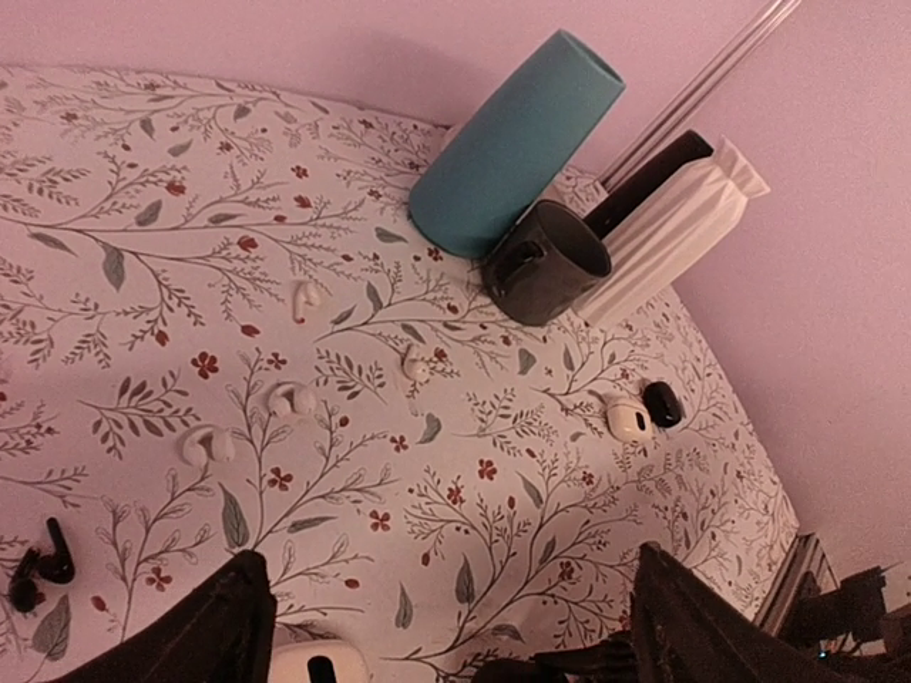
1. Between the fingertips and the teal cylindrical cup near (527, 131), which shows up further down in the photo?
the fingertips
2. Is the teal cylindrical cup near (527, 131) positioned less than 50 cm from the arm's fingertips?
yes
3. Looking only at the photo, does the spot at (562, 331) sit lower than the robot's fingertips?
no
